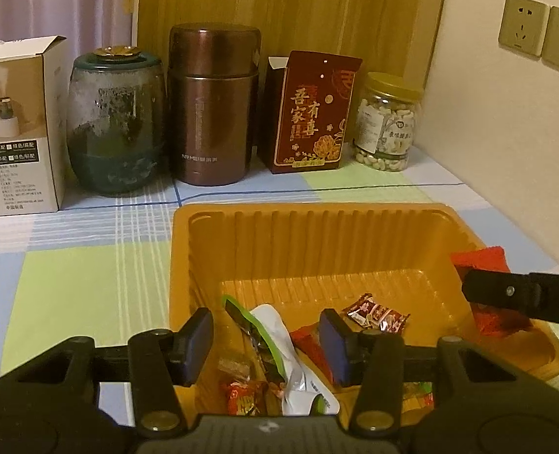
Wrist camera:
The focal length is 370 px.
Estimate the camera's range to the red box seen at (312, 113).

45.7 cm.

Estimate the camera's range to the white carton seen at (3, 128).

28.2 cm.

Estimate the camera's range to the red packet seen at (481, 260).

19.8 cm.

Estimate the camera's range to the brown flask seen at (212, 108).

40.0 cm.

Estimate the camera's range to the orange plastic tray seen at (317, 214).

31.3 cm.

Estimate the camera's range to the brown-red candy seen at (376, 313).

28.7 cm.

